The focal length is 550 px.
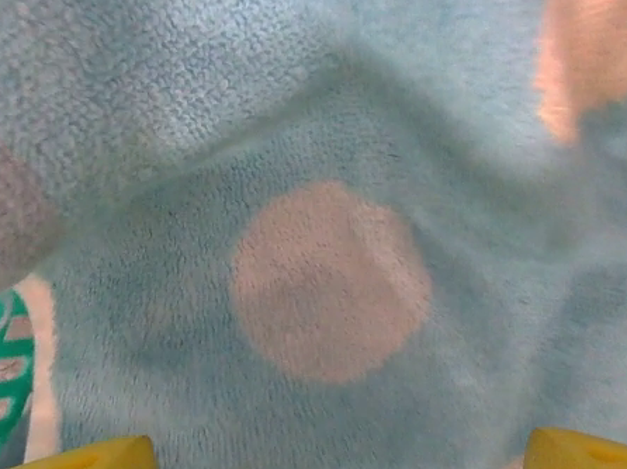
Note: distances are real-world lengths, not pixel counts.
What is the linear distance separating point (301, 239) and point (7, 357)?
0.235 ft

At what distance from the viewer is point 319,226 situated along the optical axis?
0.114 meters

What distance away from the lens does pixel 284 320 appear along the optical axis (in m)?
0.115

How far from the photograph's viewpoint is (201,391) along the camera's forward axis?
112 millimetres

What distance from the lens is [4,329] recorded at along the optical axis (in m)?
0.120

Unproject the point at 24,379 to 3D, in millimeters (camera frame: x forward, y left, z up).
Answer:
(131, 68, -35)

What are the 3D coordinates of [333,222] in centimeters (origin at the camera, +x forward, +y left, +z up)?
(11.4, -0.4, 0.2)

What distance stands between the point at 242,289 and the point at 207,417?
0.088 ft

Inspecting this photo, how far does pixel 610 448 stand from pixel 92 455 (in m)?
0.078

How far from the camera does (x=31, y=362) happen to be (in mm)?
131

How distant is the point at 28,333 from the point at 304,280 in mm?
65

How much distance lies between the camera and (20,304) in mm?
121

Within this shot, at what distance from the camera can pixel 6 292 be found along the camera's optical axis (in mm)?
117

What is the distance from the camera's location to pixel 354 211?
115mm

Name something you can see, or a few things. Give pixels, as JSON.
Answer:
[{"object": "pale-blue polka-dotted fleece towel", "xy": [333, 278]}]
